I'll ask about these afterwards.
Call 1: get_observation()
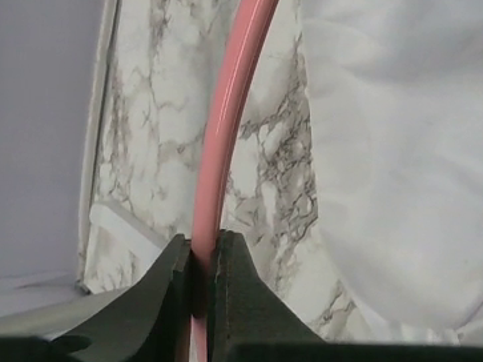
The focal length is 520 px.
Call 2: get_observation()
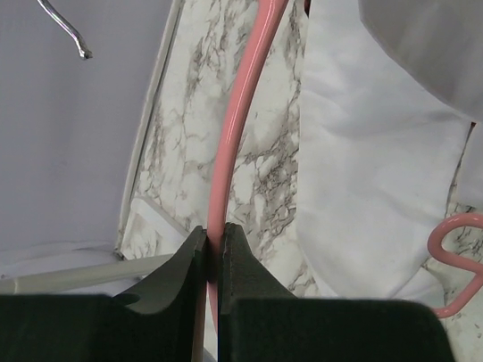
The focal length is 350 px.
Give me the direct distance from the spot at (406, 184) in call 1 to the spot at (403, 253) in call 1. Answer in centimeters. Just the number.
4.8
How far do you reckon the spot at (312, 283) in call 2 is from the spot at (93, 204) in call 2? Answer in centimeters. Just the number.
46.6
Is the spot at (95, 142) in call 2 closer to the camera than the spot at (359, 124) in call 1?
No
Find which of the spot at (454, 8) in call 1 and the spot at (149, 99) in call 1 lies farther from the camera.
spot at (149, 99) in call 1
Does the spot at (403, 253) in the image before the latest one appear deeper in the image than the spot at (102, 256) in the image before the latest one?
No
